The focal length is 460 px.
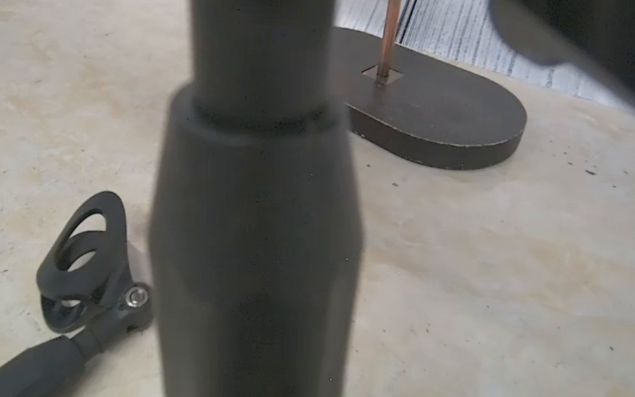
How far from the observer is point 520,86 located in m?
0.42

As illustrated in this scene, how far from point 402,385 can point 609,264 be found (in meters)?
0.14

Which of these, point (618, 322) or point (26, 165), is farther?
point (26, 165)

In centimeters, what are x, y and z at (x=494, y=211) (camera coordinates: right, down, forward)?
(10.1, 0.6, 29.2)

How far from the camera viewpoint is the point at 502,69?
0.48 m

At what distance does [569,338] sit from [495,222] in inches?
2.80

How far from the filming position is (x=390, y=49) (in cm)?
36.5

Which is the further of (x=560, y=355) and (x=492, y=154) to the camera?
(x=492, y=154)

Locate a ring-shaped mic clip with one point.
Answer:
[83,250]

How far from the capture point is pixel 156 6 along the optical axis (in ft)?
1.64

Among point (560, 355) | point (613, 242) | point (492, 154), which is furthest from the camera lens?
point (492, 154)

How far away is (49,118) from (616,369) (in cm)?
35.7

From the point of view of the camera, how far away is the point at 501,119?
33.6 centimetres

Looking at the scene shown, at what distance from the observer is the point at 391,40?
0.36 meters

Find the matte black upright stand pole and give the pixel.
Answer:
(255, 256)

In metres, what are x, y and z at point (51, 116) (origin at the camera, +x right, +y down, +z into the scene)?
(-0.199, -0.056, 0.318)

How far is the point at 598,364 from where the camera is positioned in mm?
224

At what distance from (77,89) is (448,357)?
12.60 inches

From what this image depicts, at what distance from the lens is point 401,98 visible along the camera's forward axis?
0.35 m
